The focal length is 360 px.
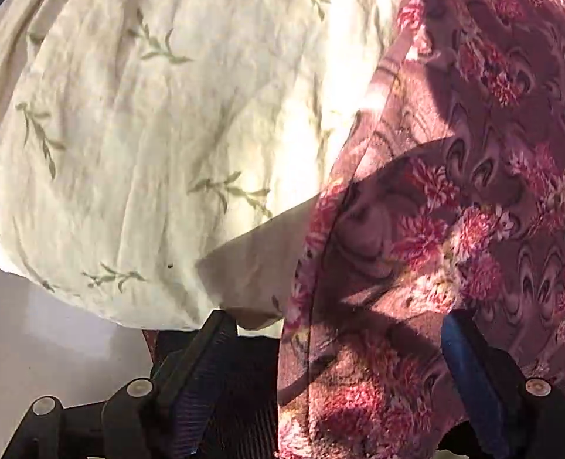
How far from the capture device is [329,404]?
10.6 cm

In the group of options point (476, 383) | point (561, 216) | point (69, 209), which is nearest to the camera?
point (476, 383)

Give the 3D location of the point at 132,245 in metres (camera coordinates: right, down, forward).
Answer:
(-0.050, 0.005, 0.113)

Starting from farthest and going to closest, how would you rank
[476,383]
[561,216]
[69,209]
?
[561,216], [69,209], [476,383]

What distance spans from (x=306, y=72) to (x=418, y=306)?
0.088 metres

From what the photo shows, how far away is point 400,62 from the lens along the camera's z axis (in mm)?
109

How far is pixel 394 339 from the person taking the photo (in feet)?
0.375

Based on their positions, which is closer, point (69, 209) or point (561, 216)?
point (69, 209)

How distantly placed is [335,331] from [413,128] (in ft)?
0.229

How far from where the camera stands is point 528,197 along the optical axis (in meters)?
0.142

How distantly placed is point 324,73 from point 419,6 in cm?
4.8

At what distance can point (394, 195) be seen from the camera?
0.352 feet

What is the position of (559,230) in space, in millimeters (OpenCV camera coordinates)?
(154, 1, 160)

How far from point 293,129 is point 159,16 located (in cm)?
5.8

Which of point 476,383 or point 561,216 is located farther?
point 561,216

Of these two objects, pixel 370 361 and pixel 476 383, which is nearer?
pixel 476 383

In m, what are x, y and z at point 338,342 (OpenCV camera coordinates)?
(0.016, 0.035, 0.107)

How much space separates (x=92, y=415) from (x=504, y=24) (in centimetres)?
23.7

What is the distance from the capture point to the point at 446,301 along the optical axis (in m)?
0.120

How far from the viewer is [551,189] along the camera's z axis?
15.2 centimetres

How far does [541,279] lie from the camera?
152 mm

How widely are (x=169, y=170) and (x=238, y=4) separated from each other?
0.058m

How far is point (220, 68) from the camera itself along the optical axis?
104 millimetres
